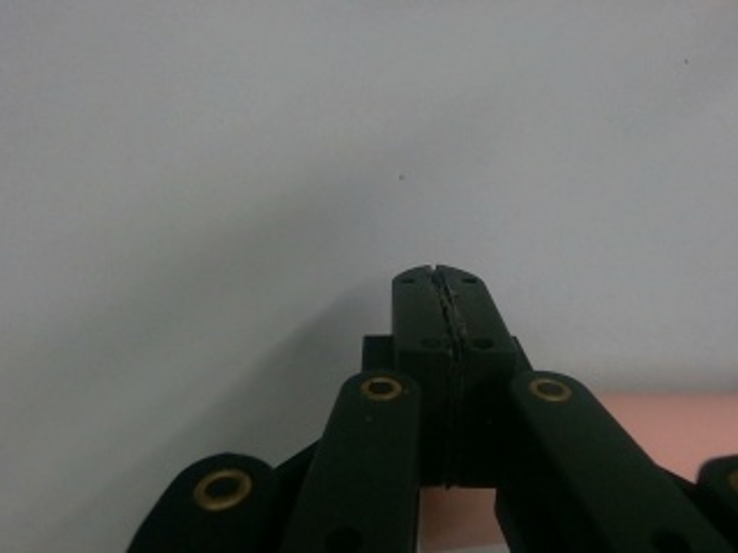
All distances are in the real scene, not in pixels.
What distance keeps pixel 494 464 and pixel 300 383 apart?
0.060 m

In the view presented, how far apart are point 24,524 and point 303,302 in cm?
7.9

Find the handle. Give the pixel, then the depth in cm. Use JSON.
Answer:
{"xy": [709, 425], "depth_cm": 9.4}

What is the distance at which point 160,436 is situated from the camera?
0.122 metres

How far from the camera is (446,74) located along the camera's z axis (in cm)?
16.1

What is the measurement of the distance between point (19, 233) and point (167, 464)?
0.078 m

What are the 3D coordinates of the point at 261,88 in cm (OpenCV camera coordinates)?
(-3.4, -6.0, 16.0)

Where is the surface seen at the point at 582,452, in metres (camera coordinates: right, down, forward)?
(0.026, 0.021, 0.059)

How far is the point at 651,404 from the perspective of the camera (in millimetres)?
97

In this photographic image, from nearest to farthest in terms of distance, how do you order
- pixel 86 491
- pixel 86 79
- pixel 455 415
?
pixel 455 415 < pixel 86 491 < pixel 86 79

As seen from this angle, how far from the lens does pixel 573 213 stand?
0.143 metres

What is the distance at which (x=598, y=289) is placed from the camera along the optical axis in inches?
5.30

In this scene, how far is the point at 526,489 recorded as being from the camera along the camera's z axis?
0.065 metres

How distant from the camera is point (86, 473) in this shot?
0.390 ft

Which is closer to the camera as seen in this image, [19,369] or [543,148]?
[19,369]

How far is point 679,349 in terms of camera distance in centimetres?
12.8

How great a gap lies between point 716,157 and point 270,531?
165 mm

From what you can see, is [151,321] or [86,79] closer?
[151,321]
